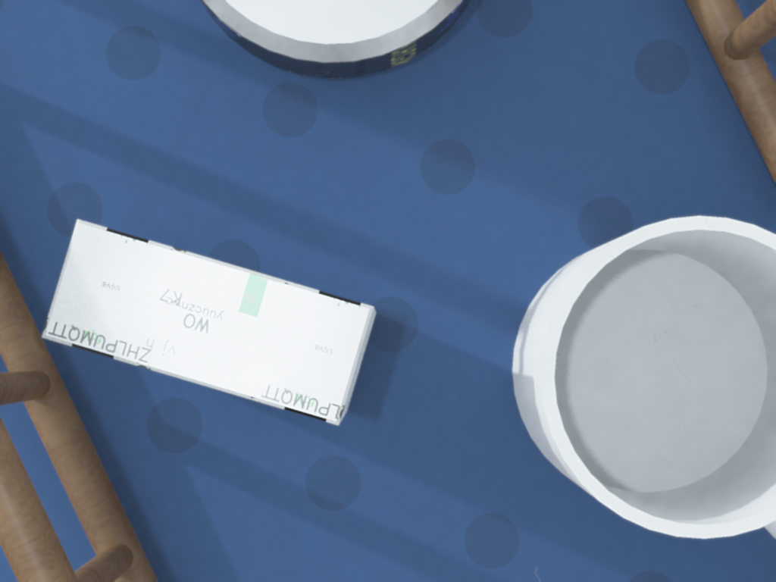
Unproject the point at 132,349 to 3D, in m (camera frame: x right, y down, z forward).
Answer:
(-0.058, 0.013, 0.375)

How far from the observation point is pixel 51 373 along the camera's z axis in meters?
0.44

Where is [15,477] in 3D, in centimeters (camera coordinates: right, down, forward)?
(-8.0, 4.0, 35.9)

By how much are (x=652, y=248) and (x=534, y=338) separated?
0.203ft

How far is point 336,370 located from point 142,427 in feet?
0.32

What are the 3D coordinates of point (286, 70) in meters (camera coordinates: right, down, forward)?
(-0.028, -0.060, 0.452)

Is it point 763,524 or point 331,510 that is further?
point 331,510

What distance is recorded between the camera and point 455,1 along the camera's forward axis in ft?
1.40

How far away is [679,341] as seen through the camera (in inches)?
17.75

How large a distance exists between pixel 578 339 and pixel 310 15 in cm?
11.3

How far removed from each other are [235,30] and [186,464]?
11.8 centimetres

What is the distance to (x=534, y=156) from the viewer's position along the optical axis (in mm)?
457

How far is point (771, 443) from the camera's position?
42.2 centimetres

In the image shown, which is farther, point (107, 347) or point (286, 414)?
point (286, 414)

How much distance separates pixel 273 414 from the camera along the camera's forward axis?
1.491 feet

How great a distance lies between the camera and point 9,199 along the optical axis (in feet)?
1.50

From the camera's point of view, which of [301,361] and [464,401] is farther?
[464,401]

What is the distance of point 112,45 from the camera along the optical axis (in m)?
0.46

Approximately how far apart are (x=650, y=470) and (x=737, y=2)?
13.1 centimetres

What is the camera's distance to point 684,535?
370 millimetres

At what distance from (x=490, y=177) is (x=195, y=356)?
0.12m
